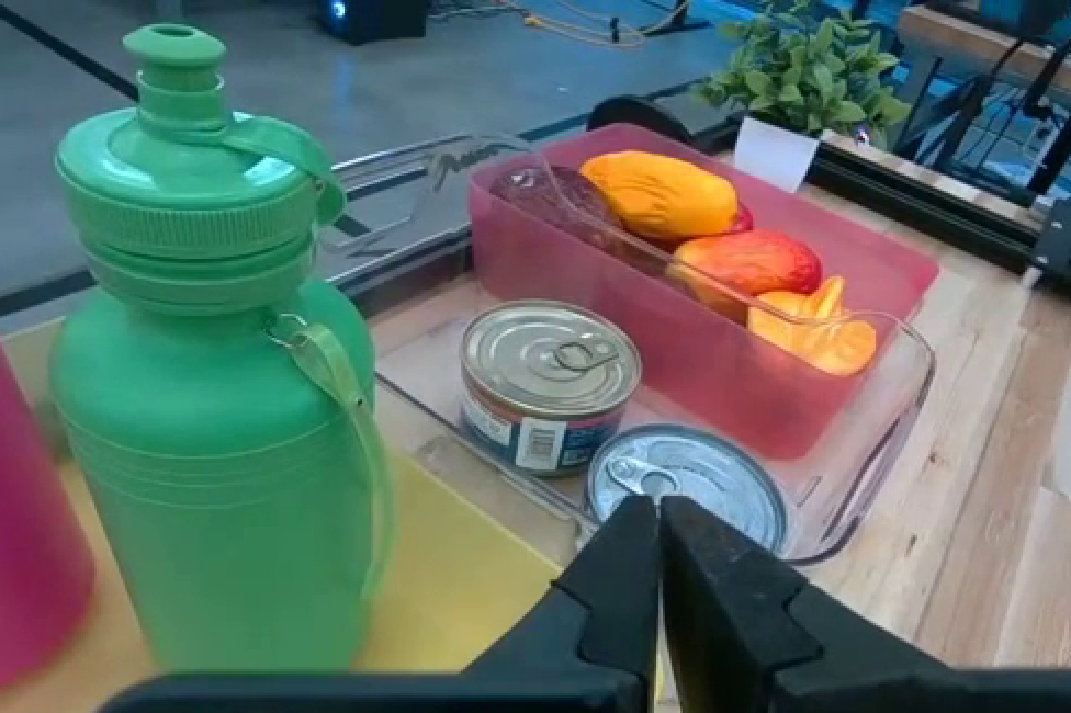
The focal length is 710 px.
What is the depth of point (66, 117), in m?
2.310
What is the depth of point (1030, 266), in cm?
62.1
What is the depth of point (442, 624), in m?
0.275
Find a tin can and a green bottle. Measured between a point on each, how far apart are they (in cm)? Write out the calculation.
Tin can: pixel (554, 369), depth ≈ 33.6 cm
Green bottle: pixel (211, 376), depth ≈ 15.6 cm
Gap in the image plane ≈ 6.5 cm
Depth gap = 33.6 − 15.6 = 18.0 cm
Total distance = √(gap in the image plane² + depth gap²) = √(6.5² + 18.0²) = 19.1 cm
